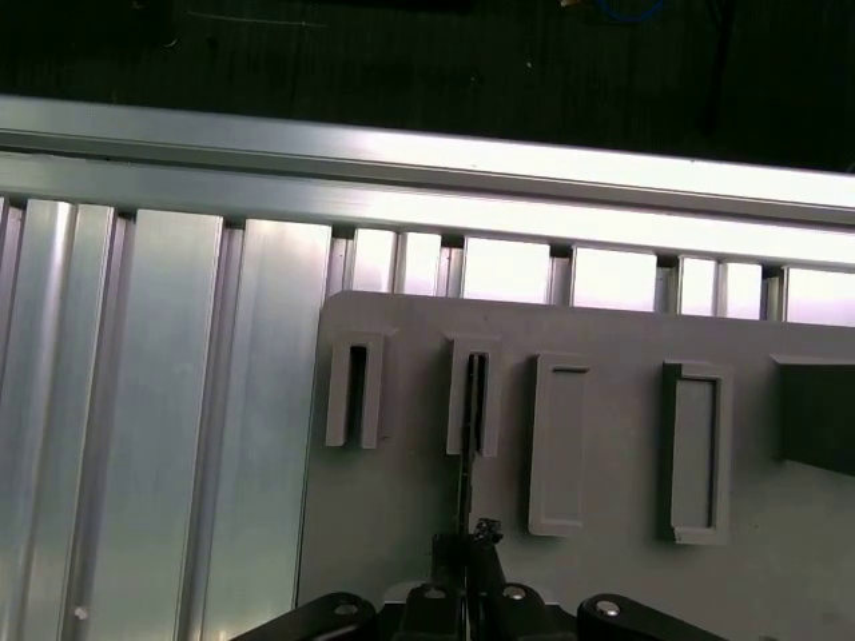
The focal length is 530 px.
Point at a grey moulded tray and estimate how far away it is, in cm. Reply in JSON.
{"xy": [645, 437], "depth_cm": 18.2}
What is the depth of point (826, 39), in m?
1.06
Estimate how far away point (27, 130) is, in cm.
18.7
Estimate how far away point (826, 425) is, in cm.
16.2
